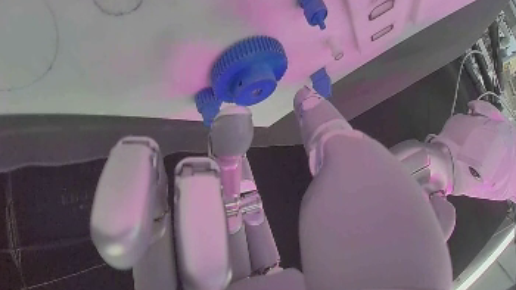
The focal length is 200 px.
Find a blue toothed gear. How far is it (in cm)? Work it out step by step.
Location: (246, 74)
Edge pixels: (214, 89), (285, 54)
Apparent size = √((285 − 214)² + (89 − 54)²) = 79 px
Physical size ≈ 5.6 cm
Distance = focal length × physical size / apparent size = 200 × 5.6 / 79 = 14.2 cm
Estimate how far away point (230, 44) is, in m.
0.123
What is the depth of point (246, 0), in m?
0.096
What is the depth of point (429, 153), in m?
0.212
